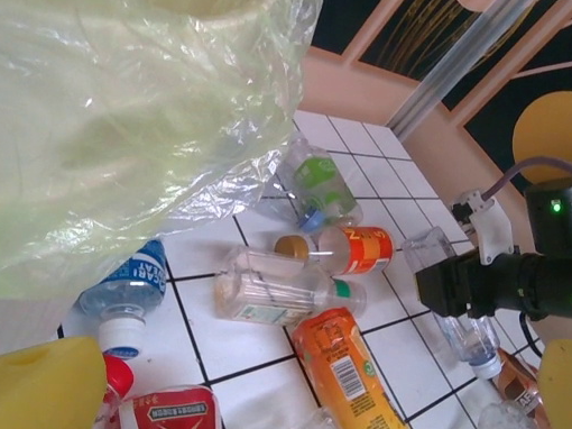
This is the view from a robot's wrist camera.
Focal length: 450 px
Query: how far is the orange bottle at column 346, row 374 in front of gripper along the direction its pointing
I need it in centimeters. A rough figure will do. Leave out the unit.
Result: 21
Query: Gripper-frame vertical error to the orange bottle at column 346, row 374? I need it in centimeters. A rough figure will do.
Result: 24 down
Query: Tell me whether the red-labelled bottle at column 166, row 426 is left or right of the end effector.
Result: left
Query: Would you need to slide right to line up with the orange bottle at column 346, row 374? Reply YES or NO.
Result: YES
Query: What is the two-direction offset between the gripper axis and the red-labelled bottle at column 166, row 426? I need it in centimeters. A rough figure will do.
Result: 9 to the left; 17 down
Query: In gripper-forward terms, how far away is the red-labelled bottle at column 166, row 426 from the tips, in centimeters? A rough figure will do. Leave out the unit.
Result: 11
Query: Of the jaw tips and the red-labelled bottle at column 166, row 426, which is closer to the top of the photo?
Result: the jaw tips
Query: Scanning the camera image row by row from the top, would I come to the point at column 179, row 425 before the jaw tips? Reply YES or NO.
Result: NO
